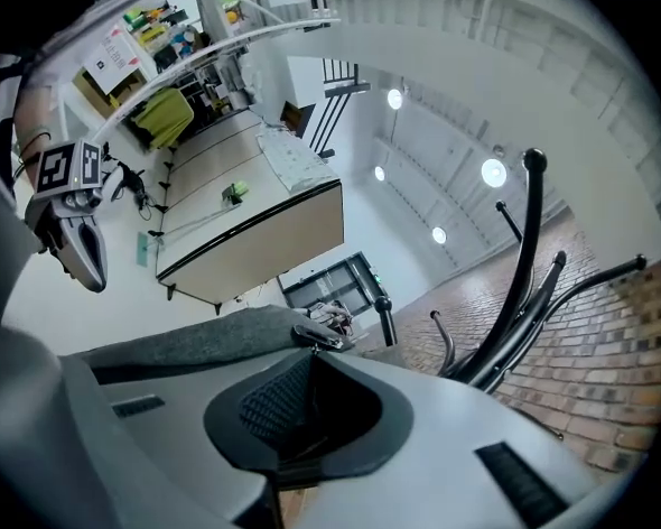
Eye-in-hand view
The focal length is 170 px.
measured depth of the spot at (454, 151) - 2.9 metres
measured depth of the spot at (319, 195) - 1.2 metres
measured depth of the spot at (305, 138) - 3.1 metres
measured depth of the spot at (196, 249) - 1.1 metres
measured depth of the spot at (186, 182) - 1.5 metres
